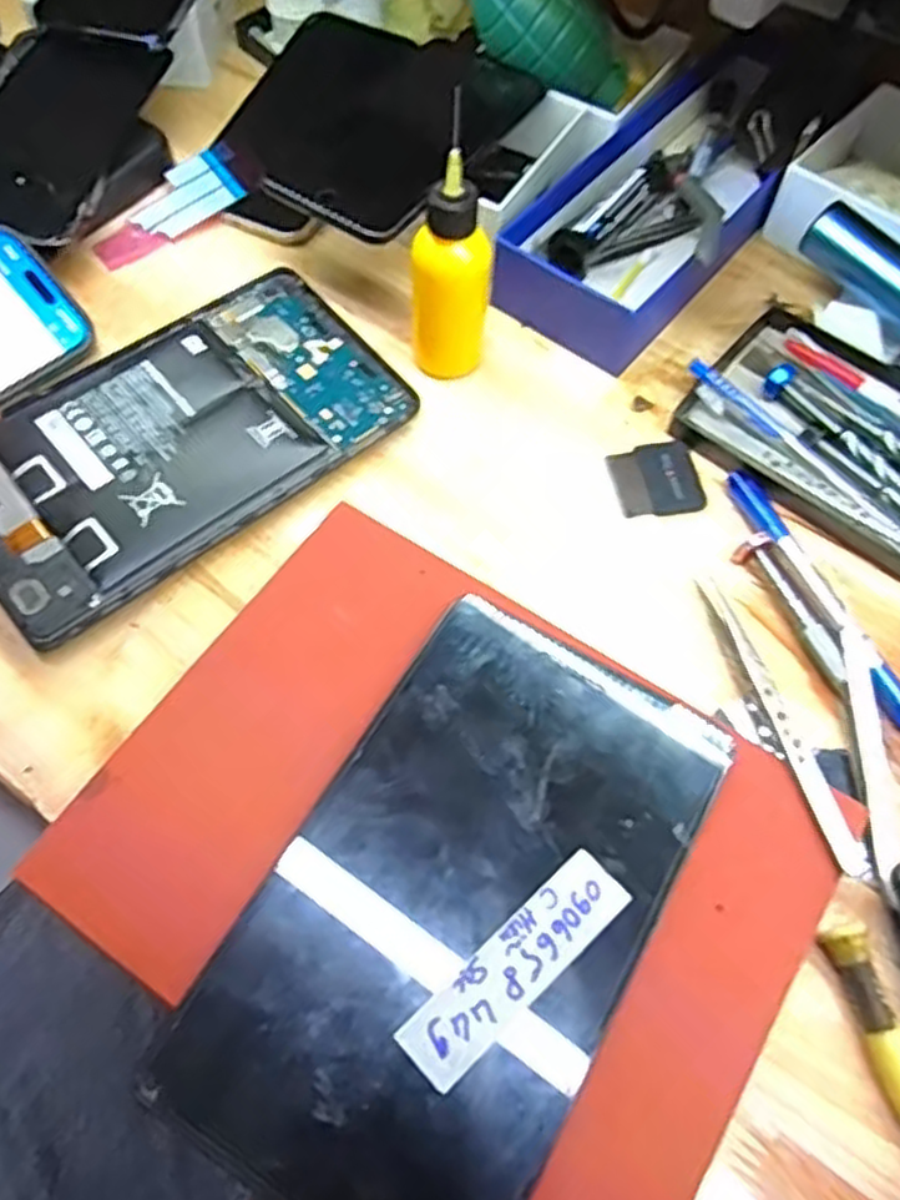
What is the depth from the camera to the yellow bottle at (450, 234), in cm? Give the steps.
Edges: (457, 84), (455, 379)
True size across the line of sight ≈ 13.2 cm
Apparent size = √((457 − 455)² + (379 − 84)²) = 295 px
Focal length ≈ 860 px
Distance from the camera = focal length × true size / apparent size = 860 × 13.2 / 295 = 38.5 cm
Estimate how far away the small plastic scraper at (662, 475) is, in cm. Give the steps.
Edges: (616, 496), (696, 470)
True size across the line of sight ≈ 3.9 cm
Apparent size = √((696 − 616)² + (496 − 470)²) = 84 px
Distance from the camera = focal length × true size / apparent size = 860 × 3.9 / 84 = 39.9 cm
